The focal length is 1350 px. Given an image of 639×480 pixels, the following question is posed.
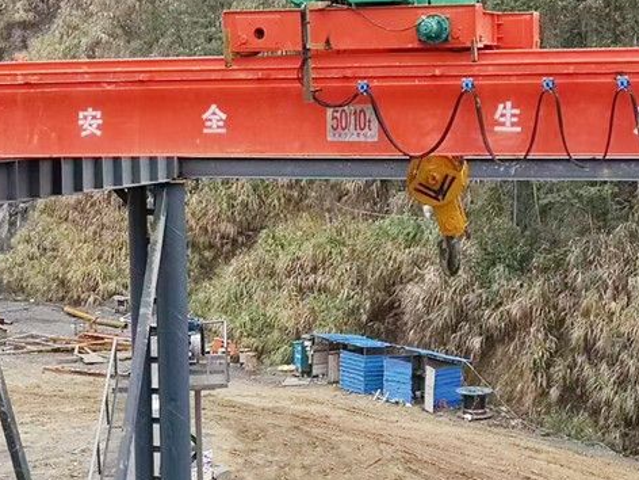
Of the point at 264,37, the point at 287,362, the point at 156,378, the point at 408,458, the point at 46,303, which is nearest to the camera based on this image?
the point at 264,37

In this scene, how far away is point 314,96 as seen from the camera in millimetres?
10746

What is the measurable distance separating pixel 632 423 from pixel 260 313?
9959mm

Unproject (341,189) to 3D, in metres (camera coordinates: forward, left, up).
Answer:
(33.91, -0.57, 1.28)

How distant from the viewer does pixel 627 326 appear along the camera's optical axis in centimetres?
2541

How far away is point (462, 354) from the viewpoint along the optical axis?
27632mm

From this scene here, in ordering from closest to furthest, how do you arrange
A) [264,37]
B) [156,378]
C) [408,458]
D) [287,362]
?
[264,37] < [156,378] < [408,458] < [287,362]

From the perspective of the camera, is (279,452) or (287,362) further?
(287,362)

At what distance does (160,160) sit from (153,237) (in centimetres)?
80

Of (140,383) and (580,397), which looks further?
(580,397)

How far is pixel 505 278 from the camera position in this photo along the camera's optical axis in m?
27.7

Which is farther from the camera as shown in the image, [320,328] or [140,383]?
[320,328]

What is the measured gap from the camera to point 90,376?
29.2m

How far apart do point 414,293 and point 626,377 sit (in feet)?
17.6

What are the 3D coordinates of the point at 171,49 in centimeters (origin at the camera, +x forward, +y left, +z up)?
(3811, 414, 534)

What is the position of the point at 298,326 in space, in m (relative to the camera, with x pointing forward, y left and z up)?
(30.80, 0.47, -1.96)

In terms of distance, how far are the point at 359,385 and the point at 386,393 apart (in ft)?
2.50

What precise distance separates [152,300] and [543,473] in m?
11.4

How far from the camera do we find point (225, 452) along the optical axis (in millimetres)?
23911

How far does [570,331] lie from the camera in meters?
26.3

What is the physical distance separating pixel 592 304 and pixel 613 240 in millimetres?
1463

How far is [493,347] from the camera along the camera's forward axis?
2743 centimetres

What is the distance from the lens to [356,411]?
26003 mm
